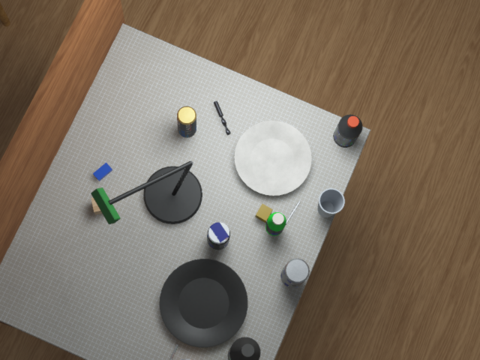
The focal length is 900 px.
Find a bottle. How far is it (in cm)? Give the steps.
Location: (275, 223)
Edge pixels: (268, 220), (284, 228)
Size in the image = √((284 - 268)² + (228 - 220)²) = 18 px
Actual size ≈ 4.8 cm
Depth = focal length × actual size / size in the image = 900 × 4.8 / 18 = 240.0 cm
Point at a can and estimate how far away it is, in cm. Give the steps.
Location: (295, 273)
Edge pixels: (286, 264), (303, 281)
Size in the image = √((303 - 286)² + (281 - 264)²) = 24 px
Actual size ≈ 6.4 cm
Depth = focal length × actual size / size in the image = 900 × 6.4 / 24 = 240.0 cm
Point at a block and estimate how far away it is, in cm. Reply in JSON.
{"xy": [263, 213], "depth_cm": 246.5}
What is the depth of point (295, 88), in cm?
332.2
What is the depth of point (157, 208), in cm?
246.6
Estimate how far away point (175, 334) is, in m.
2.39
